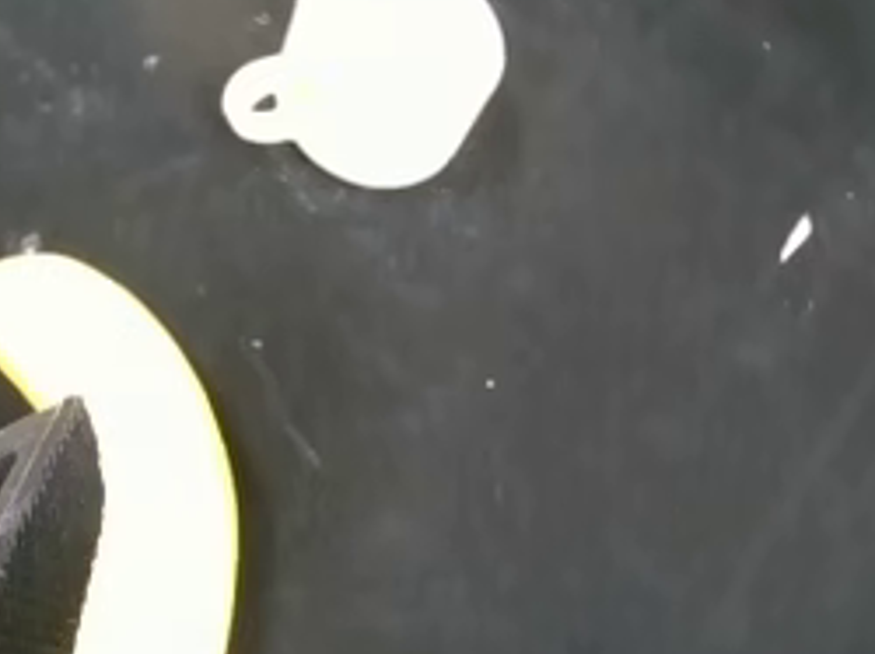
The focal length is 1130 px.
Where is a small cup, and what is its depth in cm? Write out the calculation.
Location: (372, 89)
Opposite edges: (291, 14), (466, 130)
Apparent span = sqrt((466 - 291)^2 + (130 - 14)^2) = 210 px
Physical span ≈ 5.3 cm
Depth = focal length * physical span / apparent span = 1130 * 5.3 / 210 = 28.5 cm
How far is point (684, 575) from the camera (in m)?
0.31
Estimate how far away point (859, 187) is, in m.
0.38
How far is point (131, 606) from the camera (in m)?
0.23
